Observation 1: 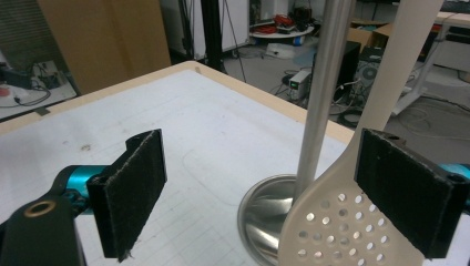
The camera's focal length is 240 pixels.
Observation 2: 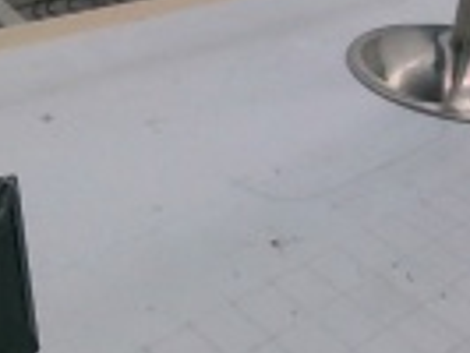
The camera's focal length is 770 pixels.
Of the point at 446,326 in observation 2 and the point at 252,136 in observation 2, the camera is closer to the point at 446,326 in observation 2.
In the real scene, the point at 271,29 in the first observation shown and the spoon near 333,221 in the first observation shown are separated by 291.5 cm, point to point.
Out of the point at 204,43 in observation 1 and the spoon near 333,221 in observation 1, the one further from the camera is the point at 204,43 in observation 1.
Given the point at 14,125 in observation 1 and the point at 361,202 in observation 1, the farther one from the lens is the point at 14,125 in observation 1.
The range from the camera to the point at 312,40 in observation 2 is 53.6 cm.
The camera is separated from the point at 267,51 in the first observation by 265.7 cm.
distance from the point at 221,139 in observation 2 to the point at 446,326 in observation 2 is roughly 16.7 cm
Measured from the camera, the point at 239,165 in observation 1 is 38.4 cm away.
